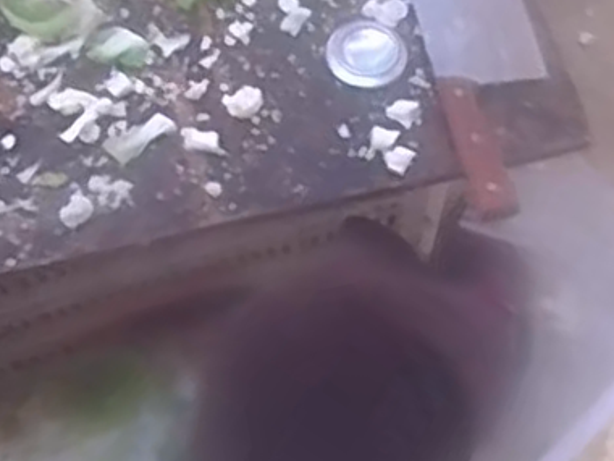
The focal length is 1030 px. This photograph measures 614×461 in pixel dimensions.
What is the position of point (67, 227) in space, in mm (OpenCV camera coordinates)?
(-166, -3, 734)

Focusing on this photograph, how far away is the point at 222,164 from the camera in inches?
30.03

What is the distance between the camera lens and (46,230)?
73.4 cm

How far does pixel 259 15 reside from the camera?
822 mm

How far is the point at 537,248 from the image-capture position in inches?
39.49

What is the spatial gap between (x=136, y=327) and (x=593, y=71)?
582mm

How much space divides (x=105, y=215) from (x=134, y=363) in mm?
249

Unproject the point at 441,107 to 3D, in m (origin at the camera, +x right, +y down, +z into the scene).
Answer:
(0.103, -0.094, 0.776)

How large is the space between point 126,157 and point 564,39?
0.61 m

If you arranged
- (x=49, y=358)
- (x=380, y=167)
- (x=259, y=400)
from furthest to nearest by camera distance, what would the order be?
(x=49, y=358) > (x=380, y=167) > (x=259, y=400)

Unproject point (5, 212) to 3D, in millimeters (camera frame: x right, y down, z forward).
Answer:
(-211, -14, 745)

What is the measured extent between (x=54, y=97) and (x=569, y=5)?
668 millimetres

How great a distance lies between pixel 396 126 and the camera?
77.8 centimetres

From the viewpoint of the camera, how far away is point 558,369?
3.125ft

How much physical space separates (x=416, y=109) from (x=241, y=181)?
0.15m

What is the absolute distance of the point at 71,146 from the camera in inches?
29.84

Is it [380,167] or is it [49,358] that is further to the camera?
[49,358]

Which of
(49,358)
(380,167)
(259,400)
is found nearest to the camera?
(259,400)

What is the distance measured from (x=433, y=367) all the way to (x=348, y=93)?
12.79 inches

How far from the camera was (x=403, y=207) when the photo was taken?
3.076 feet

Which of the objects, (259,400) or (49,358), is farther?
(49,358)

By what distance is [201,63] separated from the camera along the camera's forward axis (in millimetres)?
799
